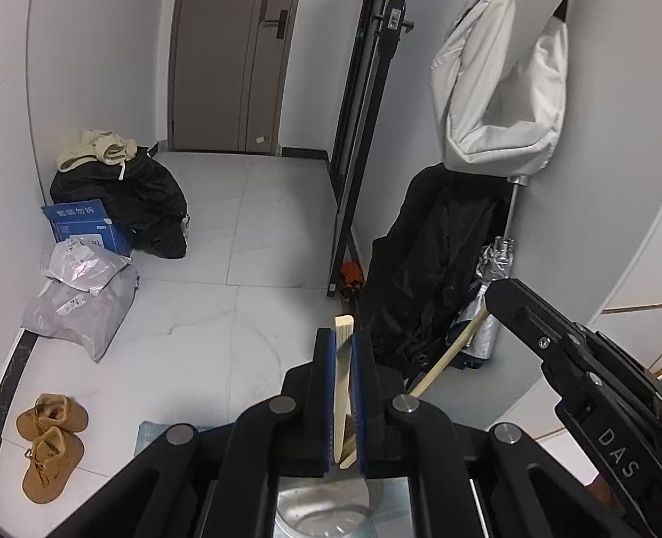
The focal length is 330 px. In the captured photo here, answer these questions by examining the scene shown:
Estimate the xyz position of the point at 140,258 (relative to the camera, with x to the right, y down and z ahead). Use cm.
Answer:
(-82.7, -4.2, 125.8)

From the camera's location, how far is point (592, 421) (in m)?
0.07

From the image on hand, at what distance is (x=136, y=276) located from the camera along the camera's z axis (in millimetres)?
1106

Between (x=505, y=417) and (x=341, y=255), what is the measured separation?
0.79m

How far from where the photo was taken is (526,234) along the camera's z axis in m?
0.45

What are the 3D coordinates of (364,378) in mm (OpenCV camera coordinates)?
(9, 31, 90)

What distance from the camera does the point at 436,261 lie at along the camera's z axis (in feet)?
1.55

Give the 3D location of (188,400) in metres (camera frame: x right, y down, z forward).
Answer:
(-0.416, 0.384, 0.842)

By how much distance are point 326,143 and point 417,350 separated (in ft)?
7.00

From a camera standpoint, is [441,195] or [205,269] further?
[205,269]

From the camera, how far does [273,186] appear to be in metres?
1.97

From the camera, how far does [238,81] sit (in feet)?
6.54

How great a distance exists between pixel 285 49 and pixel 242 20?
1.243 ft

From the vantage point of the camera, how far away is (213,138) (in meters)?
2.25

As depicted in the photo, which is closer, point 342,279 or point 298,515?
point 298,515

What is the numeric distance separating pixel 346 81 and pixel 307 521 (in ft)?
7.21

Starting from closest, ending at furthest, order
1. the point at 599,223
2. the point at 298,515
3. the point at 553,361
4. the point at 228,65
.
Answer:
the point at 553,361 → the point at 298,515 → the point at 599,223 → the point at 228,65

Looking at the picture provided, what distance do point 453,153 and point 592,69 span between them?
257 mm

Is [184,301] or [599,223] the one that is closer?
[599,223]

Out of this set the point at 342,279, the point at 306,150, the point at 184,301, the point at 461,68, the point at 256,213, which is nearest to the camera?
the point at 461,68

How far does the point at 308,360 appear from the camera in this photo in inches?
41.07

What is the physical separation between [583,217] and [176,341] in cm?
111.6

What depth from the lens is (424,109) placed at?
31.53 inches
